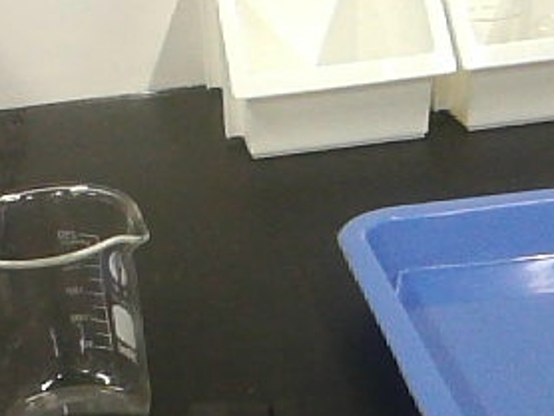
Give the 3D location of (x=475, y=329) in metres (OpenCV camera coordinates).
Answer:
(0.093, 0.058, 0.482)

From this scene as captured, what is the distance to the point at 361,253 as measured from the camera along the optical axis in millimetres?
498

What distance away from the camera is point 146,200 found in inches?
26.03

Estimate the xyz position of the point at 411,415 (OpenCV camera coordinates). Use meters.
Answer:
(0.056, 0.088, 0.424)

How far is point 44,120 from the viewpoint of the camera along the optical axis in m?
0.840

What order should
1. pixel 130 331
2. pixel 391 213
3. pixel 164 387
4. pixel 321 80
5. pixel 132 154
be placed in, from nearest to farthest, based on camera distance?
pixel 130 331
pixel 164 387
pixel 391 213
pixel 321 80
pixel 132 154

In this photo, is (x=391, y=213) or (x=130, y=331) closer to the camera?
(x=130, y=331)

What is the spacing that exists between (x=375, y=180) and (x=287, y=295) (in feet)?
0.538

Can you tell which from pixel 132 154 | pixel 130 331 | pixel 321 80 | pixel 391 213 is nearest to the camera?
pixel 130 331

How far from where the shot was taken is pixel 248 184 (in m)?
0.676

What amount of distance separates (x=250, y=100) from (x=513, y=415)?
33.1 cm

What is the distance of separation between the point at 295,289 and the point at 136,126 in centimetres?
31.9

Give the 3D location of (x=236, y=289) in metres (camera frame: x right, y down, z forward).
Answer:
(-0.022, 0.045, 0.535)

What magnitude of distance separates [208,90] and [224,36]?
0.204 m

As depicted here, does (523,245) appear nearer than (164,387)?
No

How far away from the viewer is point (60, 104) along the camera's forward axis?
0.883 metres

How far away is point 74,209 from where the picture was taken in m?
0.422

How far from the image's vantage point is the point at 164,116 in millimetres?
826

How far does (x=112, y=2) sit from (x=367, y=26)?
225mm

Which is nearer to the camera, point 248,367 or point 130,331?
point 130,331

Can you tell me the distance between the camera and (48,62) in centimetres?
87.7

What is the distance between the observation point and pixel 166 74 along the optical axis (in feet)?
2.953

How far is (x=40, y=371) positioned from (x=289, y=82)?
13.85 inches
